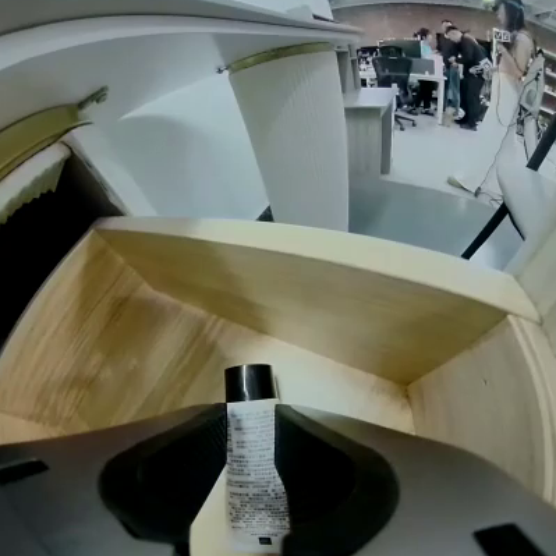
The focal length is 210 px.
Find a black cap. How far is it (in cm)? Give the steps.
Position in the image: (245, 381)
Endpoints: (224, 385), (273, 380)
Apparent size = √((273 - 224)² + (385 - 380)²) = 49 px
Actual size ≈ 2.9 cm
Distance = focal length × actual size / apparent size = 210 × 2.9 / 49 = 12.4 cm
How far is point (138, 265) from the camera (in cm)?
19.0
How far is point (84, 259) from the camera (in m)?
0.168
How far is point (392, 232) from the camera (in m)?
0.845
